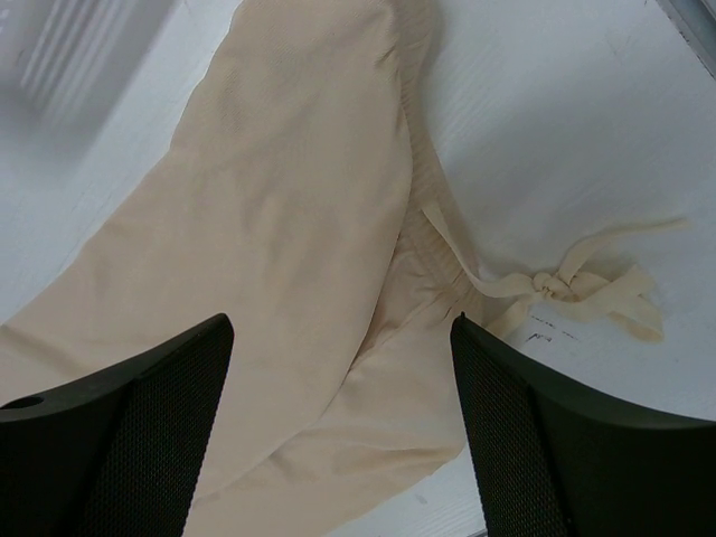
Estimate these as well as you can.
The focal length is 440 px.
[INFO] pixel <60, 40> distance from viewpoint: 9.5 inches
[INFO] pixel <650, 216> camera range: 9.2 inches
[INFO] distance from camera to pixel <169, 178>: 10.5 inches
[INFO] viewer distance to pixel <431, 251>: 10.3 inches
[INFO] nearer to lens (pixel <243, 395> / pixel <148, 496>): pixel <148, 496>
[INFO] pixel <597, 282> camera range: 10.0 inches
